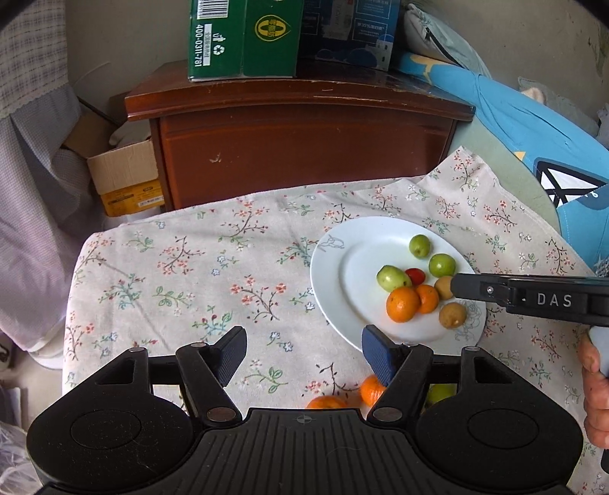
Prompt: When you look at this picture and think about how far things are from the camera, which would you say is nearer, the point at 273,160 or the point at 195,111? Answer in a sentence.
Response: Comparing the point at 273,160 with the point at 195,111, the nearer to the camera is the point at 195,111.

Prompt: Does the camera see the point at 399,133 at a greater distance than the point at 311,262?
Response: Yes

Prompt: From this vantage point, how far off is the point at 258,255? Answer in cm. Answer in a sentence.
Response: From the lens, the point at 258,255 is about 31.1 centimetres away.

Prompt: What is the depth value of the point at 336,204? Answer in cm. Answer in a sentence.
Response: The point at 336,204 is at a depth of 37.2 centimetres.

Prompt: Depth to the point at 268,177, please. Answer in cm. Answer in a sentence.
Response: The point at 268,177 appears at a camera distance of 36.4 centimetres.

Prompt: In the actual world, the point at 336,204 is how far from the point at 258,255? Answer in cm. Answer in a sentence.
Response: Measured point to point, the point at 336,204 and the point at 258,255 are 13.1 centimetres apart.

